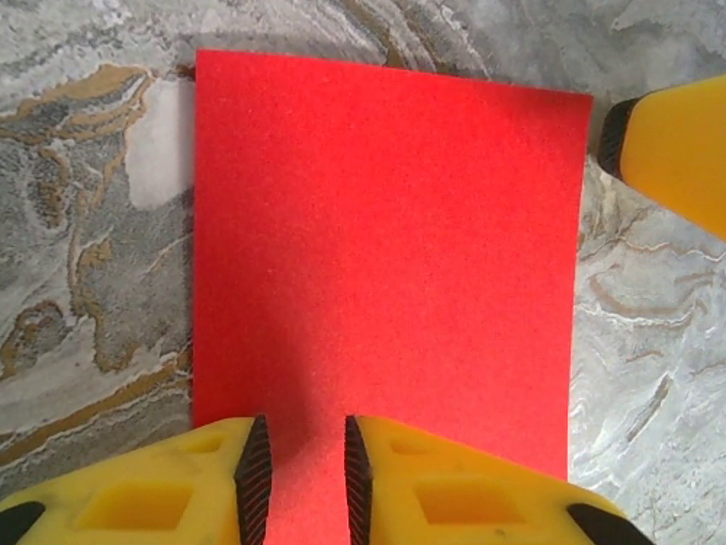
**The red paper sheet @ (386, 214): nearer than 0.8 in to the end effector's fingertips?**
nope

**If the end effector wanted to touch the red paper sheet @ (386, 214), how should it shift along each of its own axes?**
right by 0.6 in, up by 1.2 in, forward by 0.9 in

